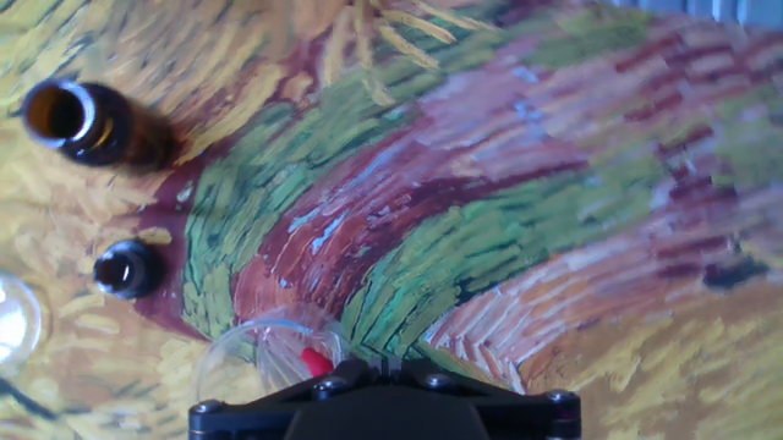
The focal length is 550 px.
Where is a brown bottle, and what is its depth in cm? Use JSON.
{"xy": [86, 122], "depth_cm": 32.0}
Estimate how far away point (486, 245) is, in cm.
42.0
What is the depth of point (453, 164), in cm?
42.1
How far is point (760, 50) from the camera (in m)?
0.425
